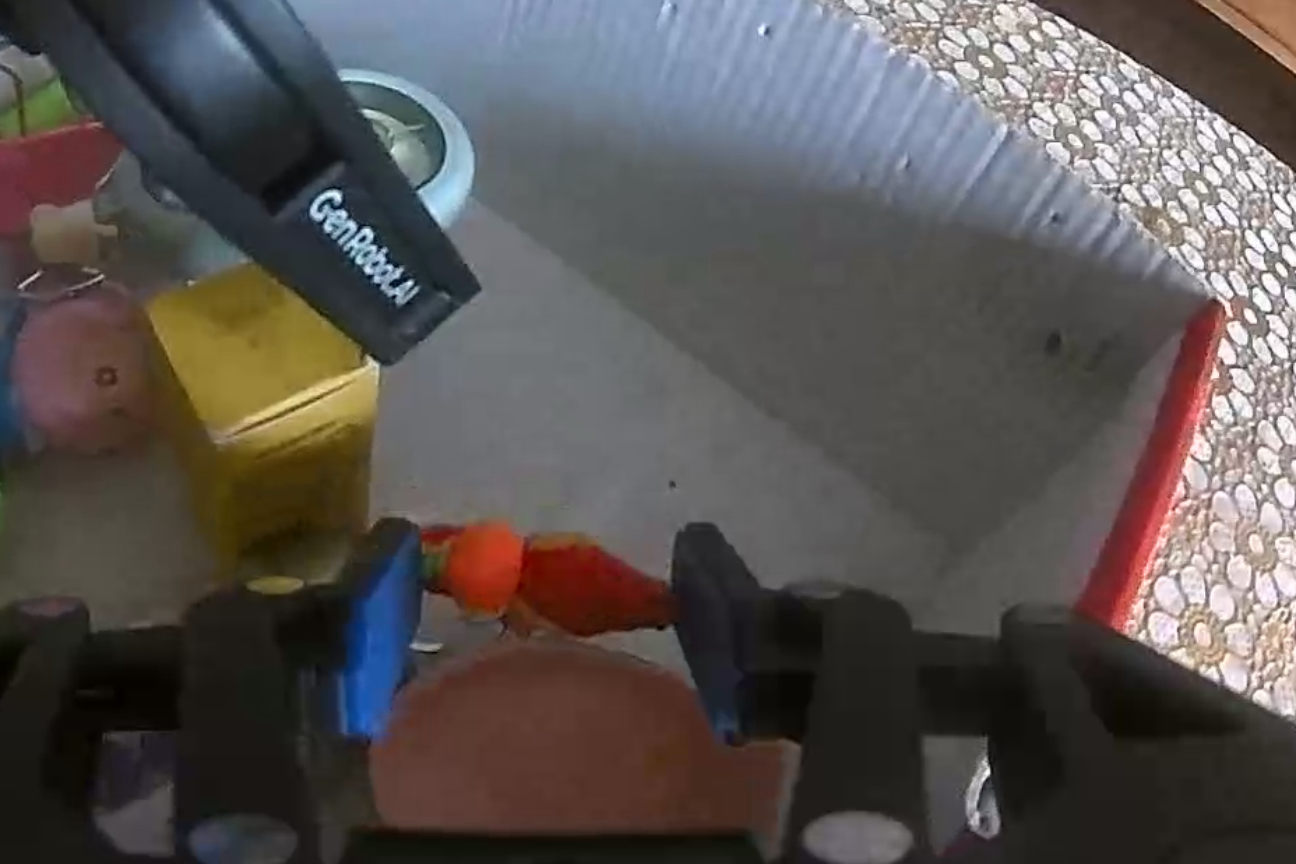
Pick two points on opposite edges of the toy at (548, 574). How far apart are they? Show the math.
Physical span: about 1.2 cm
Edge pixels: (538, 618), (558, 533)
Span in pixels = sqrt((558 - 538)^2 + (618 - 533)^2) = 87 px
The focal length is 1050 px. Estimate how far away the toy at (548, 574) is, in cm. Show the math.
Distance from the camera = focal length * physical span / span in pixels = 1050 * 1.2 / 87 = 14.5 cm
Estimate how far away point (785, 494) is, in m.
0.245
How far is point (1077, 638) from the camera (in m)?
0.082
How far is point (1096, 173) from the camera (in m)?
0.361
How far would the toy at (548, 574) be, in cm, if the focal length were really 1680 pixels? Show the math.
Distance from the camera = focal length * physical span / span in pixels = 1680 * 1.2 / 87 = 23.2 cm
